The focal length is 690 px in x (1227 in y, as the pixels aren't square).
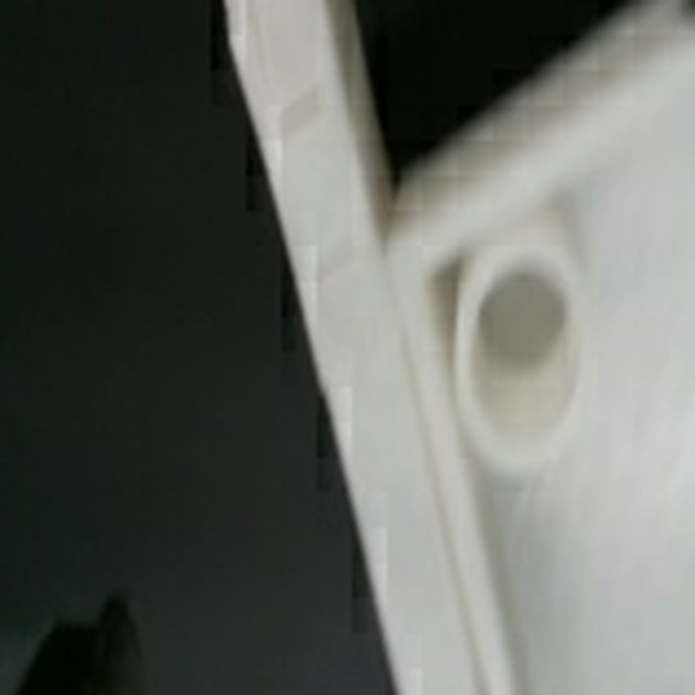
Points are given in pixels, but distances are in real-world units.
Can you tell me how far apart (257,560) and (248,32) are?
0.101 meters

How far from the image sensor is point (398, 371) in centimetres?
16.9

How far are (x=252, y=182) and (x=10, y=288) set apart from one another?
7.7 cm

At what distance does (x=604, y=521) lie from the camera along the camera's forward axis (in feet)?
0.642

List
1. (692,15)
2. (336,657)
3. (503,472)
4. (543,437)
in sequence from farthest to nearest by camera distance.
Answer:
(336,657), (503,472), (543,437), (692,15)

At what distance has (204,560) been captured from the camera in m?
0.223

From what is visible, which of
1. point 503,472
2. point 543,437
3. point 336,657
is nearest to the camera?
point 543,437

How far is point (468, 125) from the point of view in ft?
0.584

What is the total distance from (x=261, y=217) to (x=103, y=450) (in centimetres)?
6.8

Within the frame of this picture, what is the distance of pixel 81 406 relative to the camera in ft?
0.710

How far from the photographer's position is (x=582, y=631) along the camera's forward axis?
0.672 ft

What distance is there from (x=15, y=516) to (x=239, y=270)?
3.60 inches

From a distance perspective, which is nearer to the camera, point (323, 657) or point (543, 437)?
point (543, 437)

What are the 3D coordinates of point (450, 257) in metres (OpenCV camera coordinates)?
(0.025, -0.012, 0.167)

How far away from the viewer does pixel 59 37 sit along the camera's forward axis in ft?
0.628

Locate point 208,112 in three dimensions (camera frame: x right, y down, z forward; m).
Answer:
(-0.037, -0.036, 0.189)

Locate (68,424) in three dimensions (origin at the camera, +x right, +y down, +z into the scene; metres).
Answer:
(-0.085, 0.013, 0.219)

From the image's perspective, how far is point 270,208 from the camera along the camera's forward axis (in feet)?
0.629

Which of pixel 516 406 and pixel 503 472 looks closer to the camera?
pixel 516 406

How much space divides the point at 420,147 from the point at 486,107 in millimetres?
18

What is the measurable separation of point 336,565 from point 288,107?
0.297 feet

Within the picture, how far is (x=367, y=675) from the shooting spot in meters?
0.223

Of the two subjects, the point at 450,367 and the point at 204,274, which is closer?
the point at 450,367
